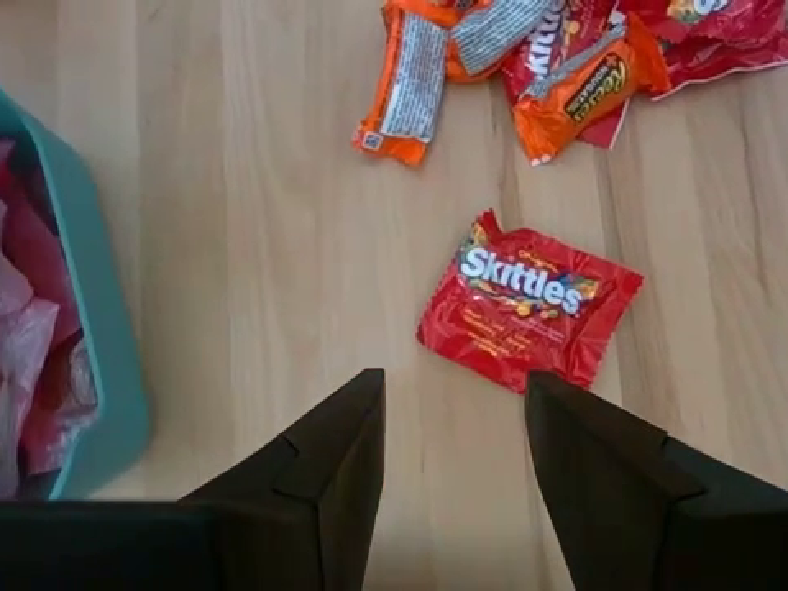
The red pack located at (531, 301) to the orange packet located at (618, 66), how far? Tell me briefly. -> Roughly 11.5 cm.
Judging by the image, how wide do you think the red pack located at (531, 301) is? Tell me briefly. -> Just about 8.2 cm.
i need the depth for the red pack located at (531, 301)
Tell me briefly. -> Estimated at 24.6 cm.
